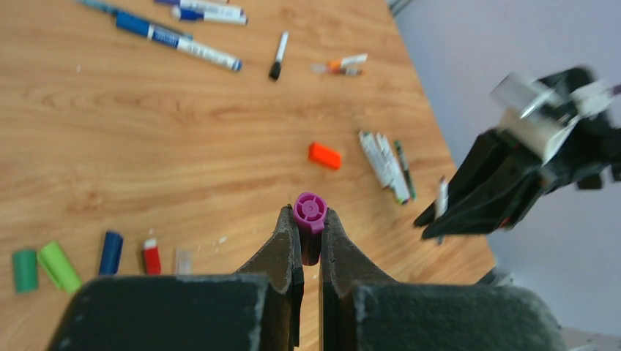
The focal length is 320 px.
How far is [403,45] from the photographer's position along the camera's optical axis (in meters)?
0.780

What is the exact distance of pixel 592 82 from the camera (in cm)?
30.8

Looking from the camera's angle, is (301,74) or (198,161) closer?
(198,161)

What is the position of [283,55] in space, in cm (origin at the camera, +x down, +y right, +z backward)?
(-18.8, -5.0, -48.1)

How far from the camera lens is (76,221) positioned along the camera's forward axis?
0.867ft

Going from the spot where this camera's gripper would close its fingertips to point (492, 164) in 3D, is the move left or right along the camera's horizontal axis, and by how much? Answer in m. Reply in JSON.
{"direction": "right", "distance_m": 0.176}

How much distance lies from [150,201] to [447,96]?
0.711m

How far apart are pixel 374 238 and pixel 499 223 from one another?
0.186m

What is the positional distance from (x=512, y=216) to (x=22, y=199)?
44.6cm

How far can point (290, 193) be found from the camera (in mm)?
412

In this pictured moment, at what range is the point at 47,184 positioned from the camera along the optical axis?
26.0cm

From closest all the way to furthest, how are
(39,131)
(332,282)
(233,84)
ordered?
(332,282)
(39,131)
(233,84)

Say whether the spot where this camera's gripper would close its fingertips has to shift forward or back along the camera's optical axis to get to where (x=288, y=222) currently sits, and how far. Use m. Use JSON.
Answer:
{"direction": "back", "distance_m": 0.029}

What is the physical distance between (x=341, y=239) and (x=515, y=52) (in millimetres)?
751

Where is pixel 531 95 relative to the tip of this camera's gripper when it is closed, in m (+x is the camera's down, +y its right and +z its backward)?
(-0.085, 0.177, -0.107)

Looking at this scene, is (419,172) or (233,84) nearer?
(233,84)

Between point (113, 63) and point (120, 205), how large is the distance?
6.09 inches

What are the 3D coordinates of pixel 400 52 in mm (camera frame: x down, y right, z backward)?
(-303, 203, -756)

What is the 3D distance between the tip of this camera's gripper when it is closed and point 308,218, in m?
0.032

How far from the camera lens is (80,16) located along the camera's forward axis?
32.3 cm

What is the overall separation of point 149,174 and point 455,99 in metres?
0.700

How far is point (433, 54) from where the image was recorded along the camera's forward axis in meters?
0.791

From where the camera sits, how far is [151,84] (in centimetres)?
34.6

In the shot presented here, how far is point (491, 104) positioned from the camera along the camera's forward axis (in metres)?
0.706

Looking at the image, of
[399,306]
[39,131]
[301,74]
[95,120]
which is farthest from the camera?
[301,74]

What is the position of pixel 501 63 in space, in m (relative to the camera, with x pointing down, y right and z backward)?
(-0.252, 0.404, -0.684)

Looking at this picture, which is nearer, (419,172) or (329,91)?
(329,91)
